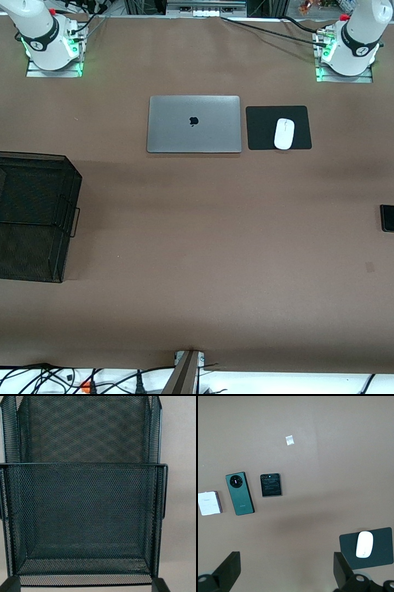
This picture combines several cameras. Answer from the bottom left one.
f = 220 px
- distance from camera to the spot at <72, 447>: 471 millimeters.
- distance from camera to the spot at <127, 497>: 490 millimeters.
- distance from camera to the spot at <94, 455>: 475 millimeters.
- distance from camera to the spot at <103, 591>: 532 millimeters.
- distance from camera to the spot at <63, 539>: 503 millimeters.
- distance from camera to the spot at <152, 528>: 373 millimeters.
